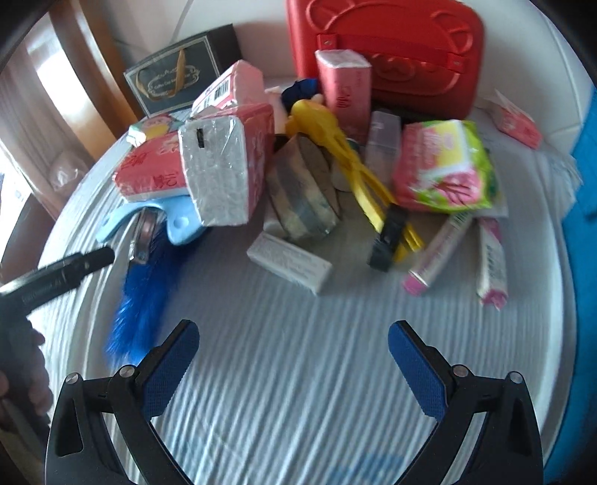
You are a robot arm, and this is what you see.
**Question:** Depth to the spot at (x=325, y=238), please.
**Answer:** 8.2 inches

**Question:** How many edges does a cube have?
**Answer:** Twelve edges

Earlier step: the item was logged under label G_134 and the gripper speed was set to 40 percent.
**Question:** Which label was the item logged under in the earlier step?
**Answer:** The item was logged under the label G_134.

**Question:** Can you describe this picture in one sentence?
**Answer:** A gripper with two dark blue-padded jaws faces a pile of small boxes, packets, a tape roll and other household items on a ribbed pale grey surface, with a red case behind them.

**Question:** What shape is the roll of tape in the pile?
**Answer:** It is round, like a short, wide cylinder.

